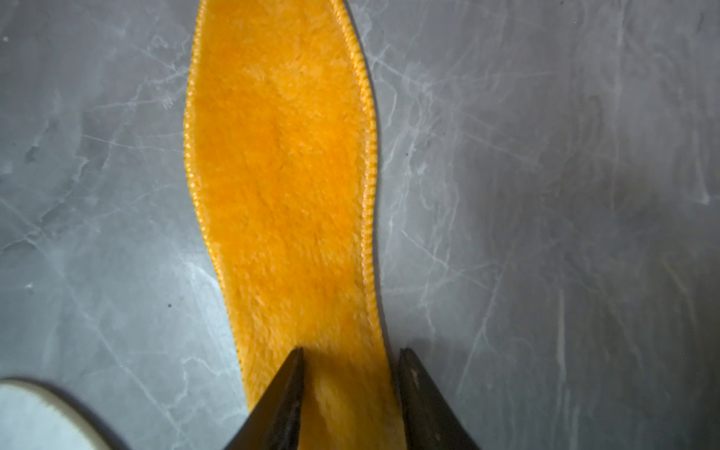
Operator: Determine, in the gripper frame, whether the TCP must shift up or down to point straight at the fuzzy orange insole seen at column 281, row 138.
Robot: Go up.
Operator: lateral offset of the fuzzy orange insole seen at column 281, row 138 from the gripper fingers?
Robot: 3.1 cm left, approximately.
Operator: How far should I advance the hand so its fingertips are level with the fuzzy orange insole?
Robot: The fuzzy orange insole is 4.7 cm ahead.
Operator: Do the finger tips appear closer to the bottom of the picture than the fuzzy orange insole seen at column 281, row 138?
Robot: Yes.
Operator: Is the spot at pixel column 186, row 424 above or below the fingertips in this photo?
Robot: The spot at pixel column 186, row 424 appears below the fingertips in the photo.
